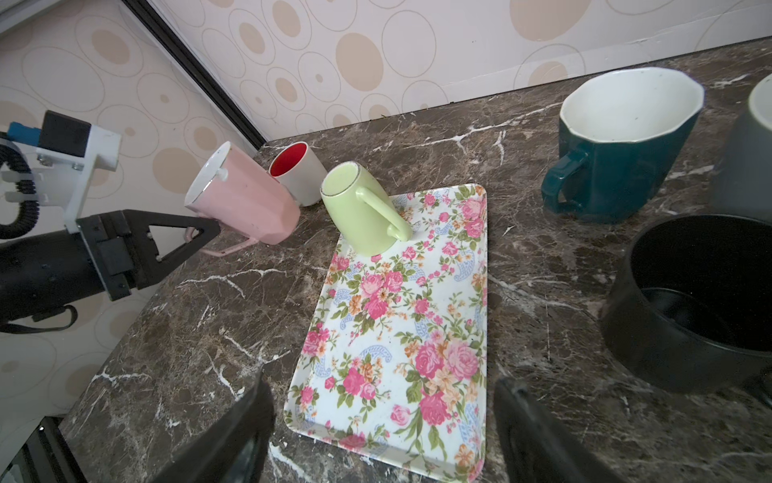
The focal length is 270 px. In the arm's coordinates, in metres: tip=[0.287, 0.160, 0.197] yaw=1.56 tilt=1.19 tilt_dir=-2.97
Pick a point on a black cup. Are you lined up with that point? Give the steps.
Black cup: pixel (687, 309)
Spot straight below the gripper: (476, 444)
Gap right in the image ≈ 0.178 m
Gap up in the image ≈ 0.075 m
Image right, in the arm's axes = (cos(yaw), sin(yaw)) = (cos(1.56), sin(1.56)) = (0.011, 1.000)
Image up, in the arm's axes = (-sin(yaw), cos(yaw)) = (-1.000, 0.011)
Move = gap right × image right + gap up × image up = 0.178 × (0.011, 1.000) + 0.075 × (-1.000, 0.011) = (-0.073, 0.179) m
Target = tip + move = (0.287, 0.160) + (-0.073, 0.179) = (0.214, 0.339) m
Length of the move = √((-0.073)² + 0.179²) = 0.193 m
Lined up (within 0.02 m)? 0.193 ≥ 0.02, so no
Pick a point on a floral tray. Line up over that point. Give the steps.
Floral tray: pixel (387, 395)
Spot straight below the gripper: (476, 444)
Gap right in the image ≈ -0.080 m
Gap up in the image ≈ 0.040 m
Image right, in the arm's axes = (cos(yaw), sin(yaw)) = (cos(1.56), sin(1.56)) = (0.011, 1.000)
Image up, in the arm's axes = (-sin(yaw), cos(yaw)) = (-1.000, 0.011)
Move = gap right × image right + gap up × image up = -0.080 × (0.011, 1.000) + 0.040 × (-1.000, 0.011) = (-0.041, -0.080) m
Target = tip + move = (0.287, 0.160) + (-0.041, -0.080) = (0.246, 0.080) m
Length of the move = √((-0.041)² + (-0.080)²) = 0.090 m
Lined up before moving (within 0.02 m)? 0.090 ≥ 0.02, so no
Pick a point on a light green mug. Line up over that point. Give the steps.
Light green mug: pixel (366, 217)
Spot straight below the gripper: (476, 444)
Gap right in the image ≈ -0.077 m
Gap up in the image ≈ 0.209 m
Image right, in the arm's axes = (cos(yaw), sin(yaw)) = (cos(1.56), sin(1.56)) = (0.011, 1.000)
Image up, in the arm's axes = (-sin(yaw), cos(yaw)) = (-1.000, 0.011)
Move = gap right × image right + gap up × image up = -0.077 × (0.011, 1.000) + 0.209 × (-1.000, 0.011) = (-0.210, -0.075) m
Target = tip + move = (0.287, 0.160) + (-0.210, -0.075) = (0.077, 0.085) m
Length of the move = √((-0.210)² + (-0.075)²) = 0.223 m
Lined up before moving (within 0.02 m)? 0.223 ≥ 0.02, so no
